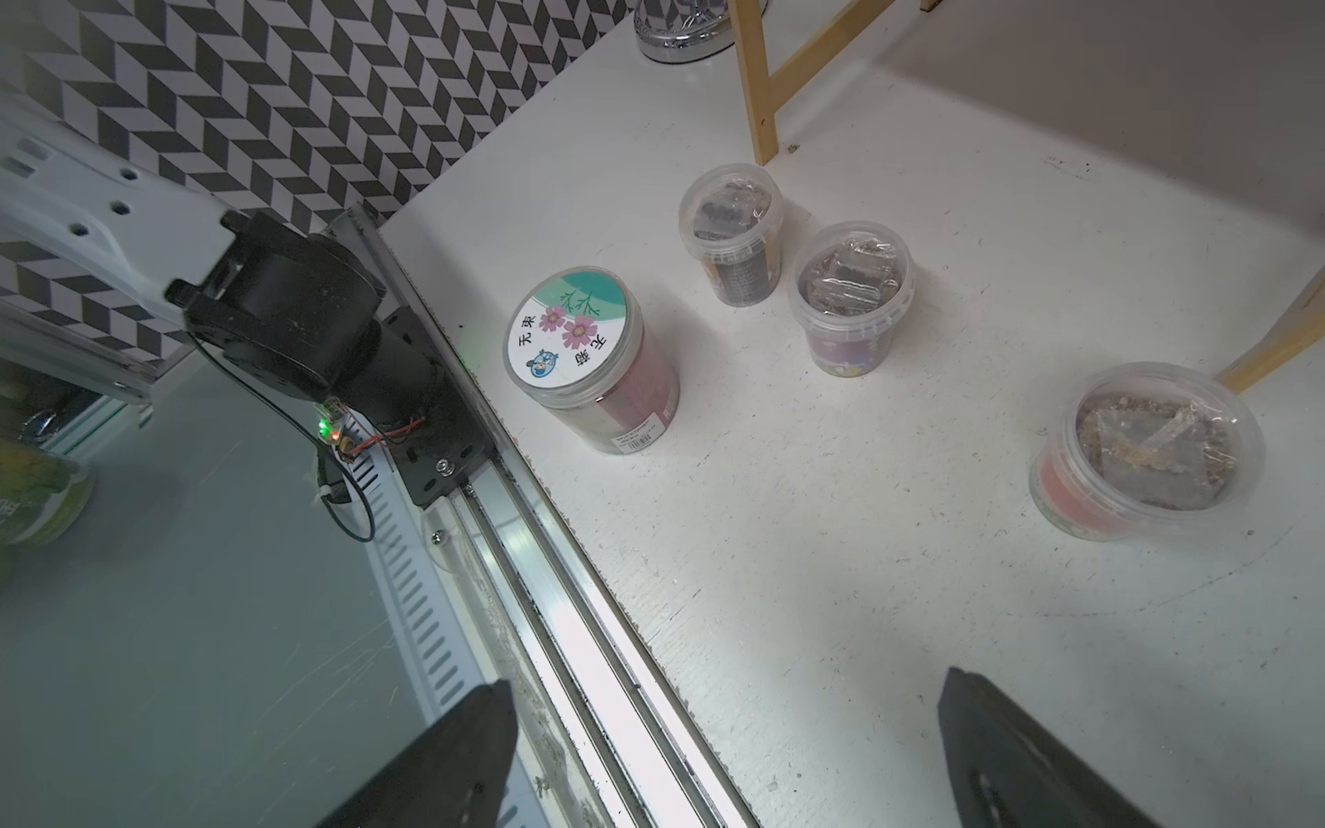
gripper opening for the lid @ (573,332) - 0.077 meters
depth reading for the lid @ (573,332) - 0.253 meters
